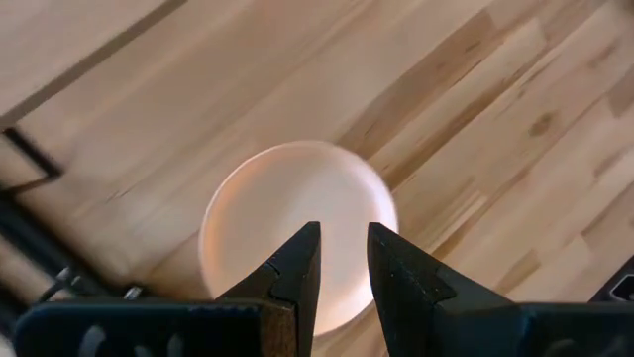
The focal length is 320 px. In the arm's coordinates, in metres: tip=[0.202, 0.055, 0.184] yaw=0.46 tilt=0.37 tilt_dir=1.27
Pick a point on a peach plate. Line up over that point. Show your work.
Peach plate: pixel (287, 214)
Where the gripper would land: (276, 184)
Error right in the picture ≈ 0.010 m
Error up in the picture ≈ -0.029 m
Picture right, in the arm's axes = (cos(yaw), sin(yaw)) = (cos(0.46), sin(0.46)) = (0.896, 0.444)
Picture up, in the arm's axes = (-sin(yaw), cos(yaw)) = (-0.444, 0.896)
Move = error right · picture right + error up · picture up = 0.010 · (0.896, 0.444) + (-0.029) · (-0.444, 0.896) = (0.022, -0.022) m
Goal = tip + move = (0.202, 0.055) + (0.022, -0.022) = (0.224, 0.033) m
Length of the move = √(0.022² + (-0.022)²) = 0.031 m
Lined up before the move (within 0.02 m)? 0.031 ≥ 0.02, so no
